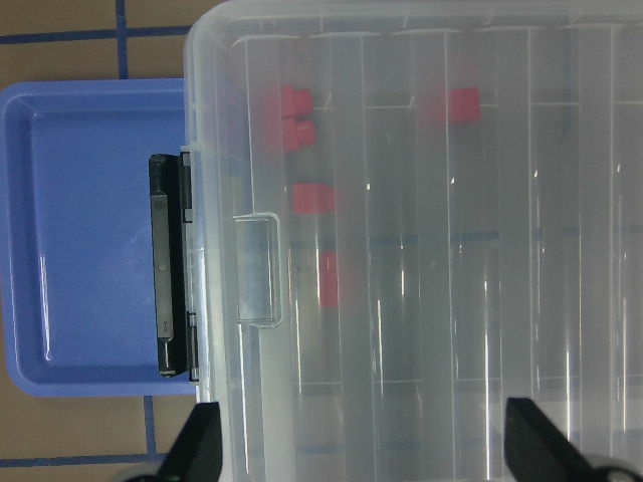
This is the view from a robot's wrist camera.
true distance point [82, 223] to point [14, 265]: 80 mm
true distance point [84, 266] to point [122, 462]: 229 mm
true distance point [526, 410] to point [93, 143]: 507 mm
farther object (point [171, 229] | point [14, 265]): Point [14, 265]
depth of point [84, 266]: 513 mm
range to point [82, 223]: 510 mm
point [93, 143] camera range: 504 mm
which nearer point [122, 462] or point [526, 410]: Point [526, 410]
